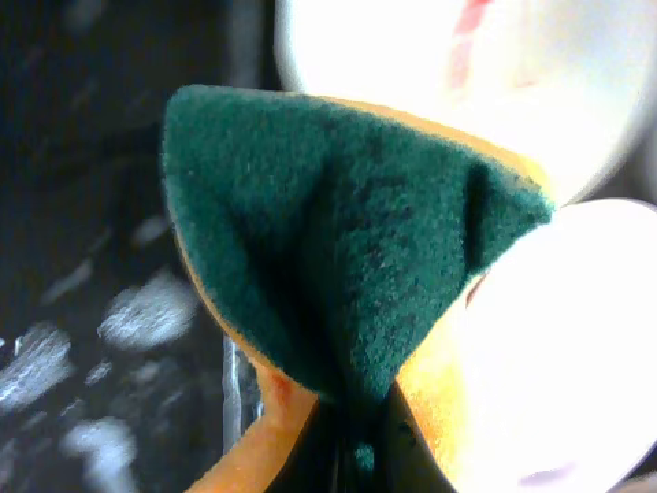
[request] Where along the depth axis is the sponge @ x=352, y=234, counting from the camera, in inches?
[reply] Approximately 3.1 inches.
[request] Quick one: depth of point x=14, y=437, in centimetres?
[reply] Roughly 17.5 centimetres.
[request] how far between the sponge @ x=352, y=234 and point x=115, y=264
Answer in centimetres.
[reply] About 12.8 centimetres, straight-line.
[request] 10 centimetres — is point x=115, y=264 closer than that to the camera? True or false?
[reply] False.
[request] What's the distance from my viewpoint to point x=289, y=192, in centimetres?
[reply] Roughly 8.3 centimetres from the viewpoint.
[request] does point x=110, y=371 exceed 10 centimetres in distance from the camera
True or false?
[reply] True.
